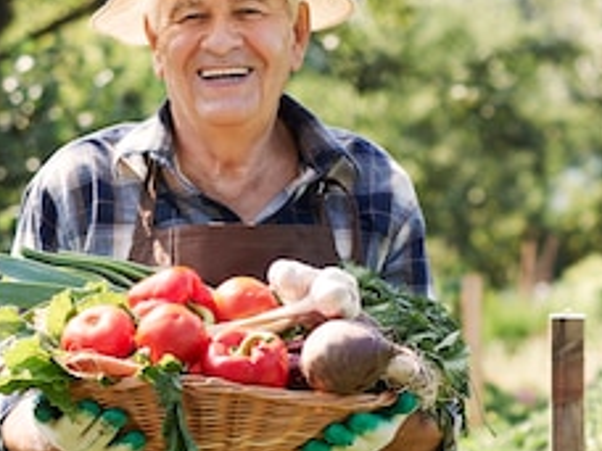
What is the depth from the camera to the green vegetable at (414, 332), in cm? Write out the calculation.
Edge pixels: (354, 268), (466, 417)
Actual size parallel to the image plane ≈ 24.4 cm
Apparent size = √((466 − 354)² + (417 − 268)²) = 186 px
Focal length ≈ 1880 px
Depth = focal length × actual size / apparent size = 1880 × 24.4 / 186 = 246.6 cm
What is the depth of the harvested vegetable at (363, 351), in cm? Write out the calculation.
Edge pixels: (298, 366), (421, 358)
Actual size parallel to the image plane ≈ 14.4 cm
Apparent size = √((421 − 298)² + (366 − 358)²) = 123 px
Depth = focal length × actual size / apparent size = 1880 × 14.4 / 123 = 220.1 cm
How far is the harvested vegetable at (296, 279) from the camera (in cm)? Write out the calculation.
Edge pixels: (266, 273), (318, 273)
Actual size parallel to the image plane ≈ 6.4 cm
Apparent size = 318 − 266 = 52 px
Depth = focal length × actual size / apparent size = 1880 × 6.4 / 52 = 231.4 cm
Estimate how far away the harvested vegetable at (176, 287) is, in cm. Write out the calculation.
Edge pixels: (128, 294), (213, 298)
Actual size parallel to the image plane ≈ 10.2 cm
Apparent size = √((213 − 128)² + (298 − 294)²) = 85 px
Depth = focal length × actual size / apparent size = 1880 × 10.2 / 85 = 225.6 cm
